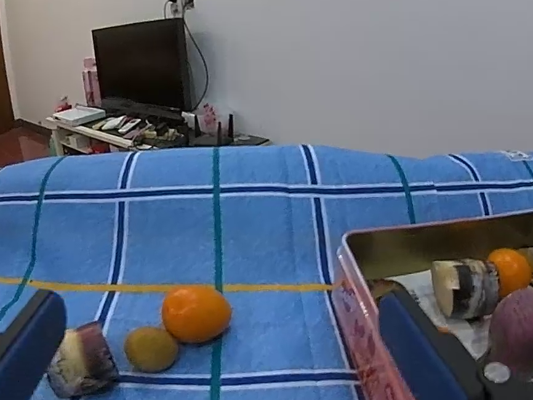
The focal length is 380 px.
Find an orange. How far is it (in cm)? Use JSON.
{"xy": [195, 314], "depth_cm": 20.7}
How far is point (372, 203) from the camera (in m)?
0.283
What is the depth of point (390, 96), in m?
1.188
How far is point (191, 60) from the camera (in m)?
1.767
